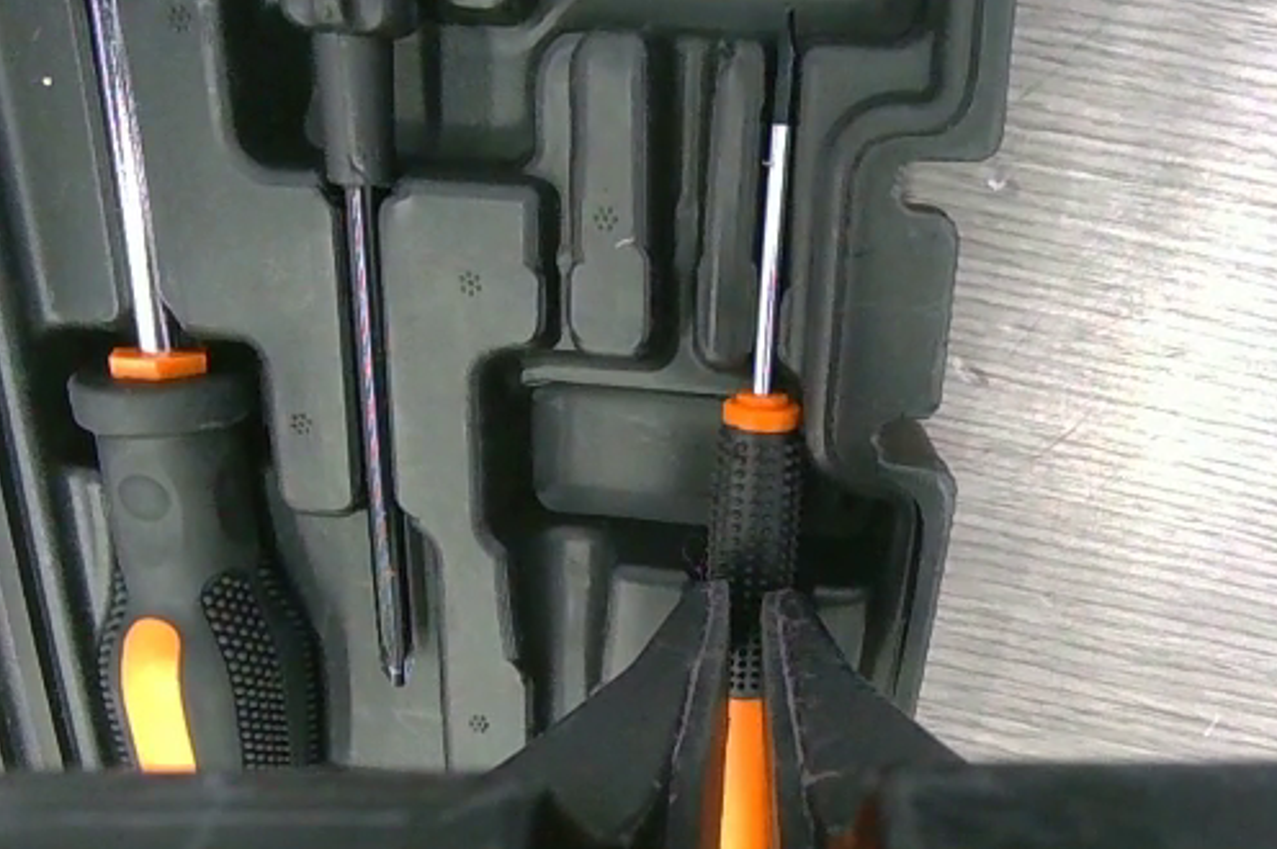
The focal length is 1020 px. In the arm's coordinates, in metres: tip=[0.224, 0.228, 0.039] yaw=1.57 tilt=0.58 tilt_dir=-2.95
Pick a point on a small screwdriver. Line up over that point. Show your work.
Small screwdriver: pixel (758, 451)
Spot straight below the gripper: (743, 609)
Gap right in the image: about 0.002 m
Gap up in the image: about 0.025 m
Image right, in the arm's axes = (cos(yaw), sin(yaw)) = (cos(1.57), sin(1.57)) = (0.001, 1.000)
Image up, in the arm's axes = (-sin(yaw), cos(yaw)) = (-1.000, 0.001)
Move = gap right * image right + gap up * image up = 0.002 * (0.001, 1.000) + 0.025 * (-1.000, 0.001) = (-0.025, 0.002) m
Goal = tip + move = (0.224, 0.228) + (-0.025, 0.002) = (0.199, 0.230) m
Distance to move = sqrt((-0.025)^2 + 0.002^2) = 0.025 m
Lined up before moving (within 0.02 m)? 0.025 >= 0.02, so no
